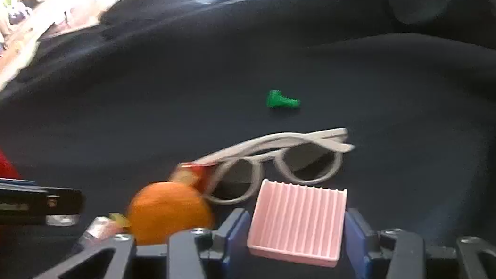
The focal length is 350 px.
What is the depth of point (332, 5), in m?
0.355
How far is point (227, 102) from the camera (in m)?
0.328
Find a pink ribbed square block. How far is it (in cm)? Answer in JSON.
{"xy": [298, 223], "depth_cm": 12.8}
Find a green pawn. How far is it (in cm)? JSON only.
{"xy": [282, 99], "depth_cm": 31.1}
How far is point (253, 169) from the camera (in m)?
0.265
